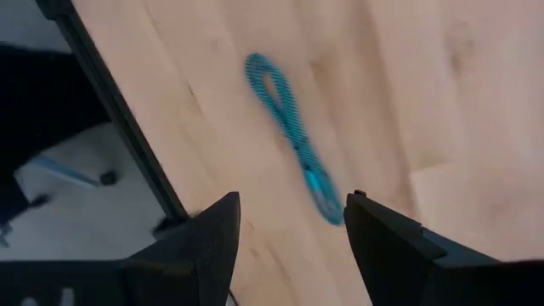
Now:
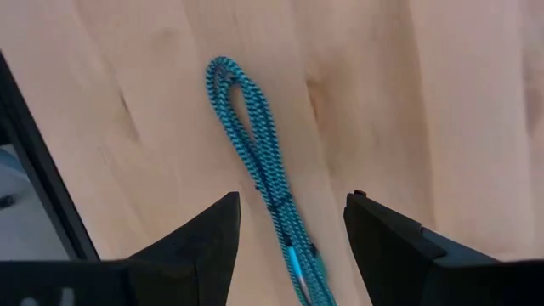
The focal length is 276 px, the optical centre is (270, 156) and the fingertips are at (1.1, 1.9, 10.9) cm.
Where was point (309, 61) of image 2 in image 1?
[311, 50]
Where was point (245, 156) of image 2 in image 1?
[276, 115]
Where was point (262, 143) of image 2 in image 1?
[286, 106]
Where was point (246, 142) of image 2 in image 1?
[275, 106]
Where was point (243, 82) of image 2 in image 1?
[270, 68]
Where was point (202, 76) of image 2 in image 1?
[242, 66]
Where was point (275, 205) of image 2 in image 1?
[298, 146]
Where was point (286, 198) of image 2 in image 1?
[304, 140]
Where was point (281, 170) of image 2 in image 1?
[300, 122]
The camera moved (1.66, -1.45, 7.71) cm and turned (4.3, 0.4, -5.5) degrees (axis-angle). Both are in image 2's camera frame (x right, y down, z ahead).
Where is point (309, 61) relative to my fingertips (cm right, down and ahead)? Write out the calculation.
In image 1: (311, 50)
Lens distortion: small
Without the rotation = (311, 50) rotated by (-4.3, -0.4, 5.5) degrees = (317, 77)
Parallax in y = 77 - 61 = 16 px
Pixels from centre = 77 - 156 = -79 px
Depth = (focal length * move down - pixels from centre * move ahead) / parallax = (276 * (-1.45) - (-79) * 7.71) / 16 = (-400.2 - (-609.09)) / 16 = 208.89 / 16 = 13.1 cm
Right of the camera = (x - centre x) * depth / focal length = (309 - 270) * 13.1 / 276 = 1.9 cm
Down from the camera = (y - centre y) * depth / focal length = (61 - 156) * 13.1 / 276 = -4.5 cm
Offset = (right, down, depth) - fingertips = (1.9, -4.5, 13.1) - (1.1, 1.9, 10.9) = (0.8, -6.4, 2.2) cm
Between the fingers? no
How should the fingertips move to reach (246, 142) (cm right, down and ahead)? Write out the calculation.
In image 1: (275, 106)
Lens distortion: small
Without the rotation = (275, 106) rotated by (-4.3, -0.4, 5.5) degrees = (277, 128)
Parallax in x = 277 - 246 = 31 px
Pixels from centre = 277 - 270 = 7 px
Depth = (focal length * move right - pixels from centre * move ahead) / parallax = (276 * 1.66 - 7 * 7.71) / 31 = (458.16 - 53.97) / 31 = 404.19 / 31 = 13.0 cm
Right of the camera = (x - centre x) * depth / focal length = (246 - 270) * 13.0 / 276 = -1.1 cm
Down from the camera = (y - centre y) * depth / focal length = (142 - 156) * 13.0 / 276 = -0.7 cm
Offset = (right, down, depth) - fingertips = (-1.1, -0.7, 13.0) - (1.1, 1.9, 10.9) = (-2.2, -2.6, 2.1) cm
Between the fingers? no
